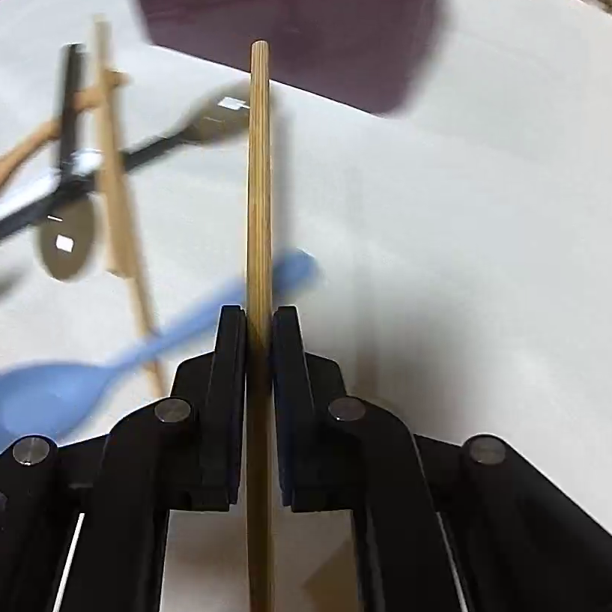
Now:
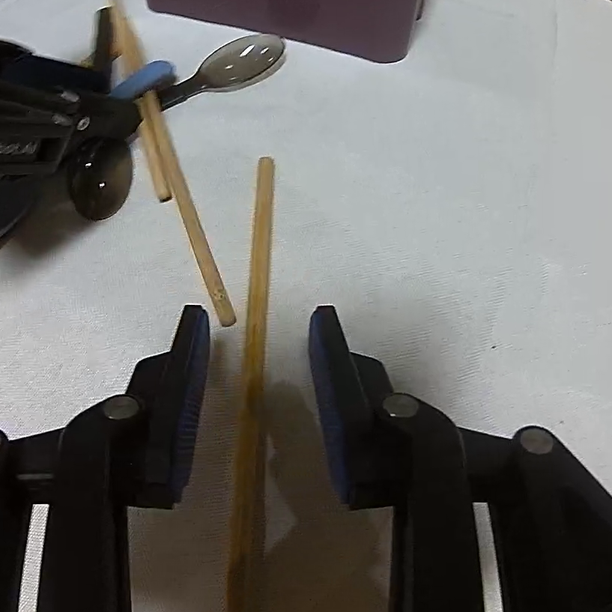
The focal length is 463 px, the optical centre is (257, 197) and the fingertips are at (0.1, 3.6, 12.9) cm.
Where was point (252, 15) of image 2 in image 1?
[248, 55]
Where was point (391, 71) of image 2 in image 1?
[395, 124]
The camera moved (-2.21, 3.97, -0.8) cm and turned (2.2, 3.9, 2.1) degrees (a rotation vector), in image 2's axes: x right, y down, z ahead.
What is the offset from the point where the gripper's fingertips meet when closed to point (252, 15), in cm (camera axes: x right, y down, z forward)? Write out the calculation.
In image 1: (248, 55)
Lens distortion: too large to triangulate
Estimated depth ≈ 26.1 cm
Right of the camera ≈ -0.3 cm
Down from the camera ≈ -10.9 cm
From the fingertips = (right, down, depth) - fingertips = (-0.3, -10.9, 26.1) - (0.1, 3.6, 12.9) = (-0.4, -14.5, 13.2) cm
Between the fingers? no
